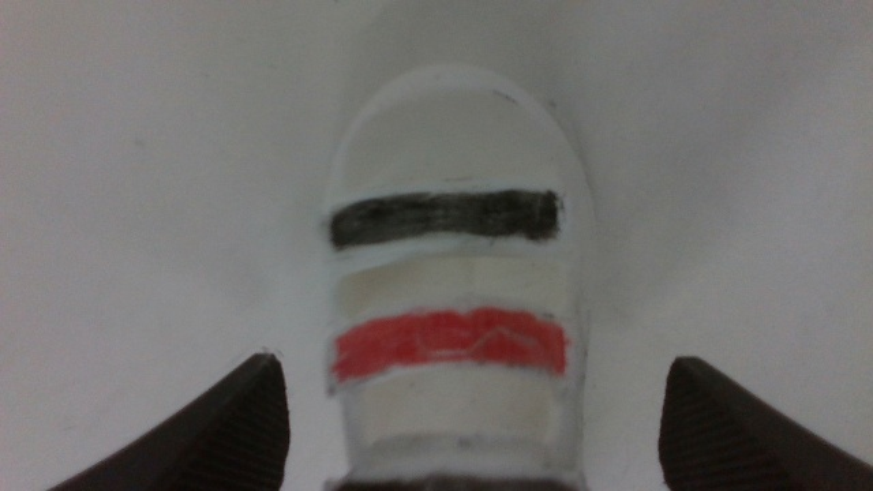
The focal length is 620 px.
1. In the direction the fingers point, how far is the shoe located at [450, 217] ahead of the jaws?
about 0.4 inches
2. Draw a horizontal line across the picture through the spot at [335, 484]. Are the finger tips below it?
no
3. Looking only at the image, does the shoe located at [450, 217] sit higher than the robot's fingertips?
yes
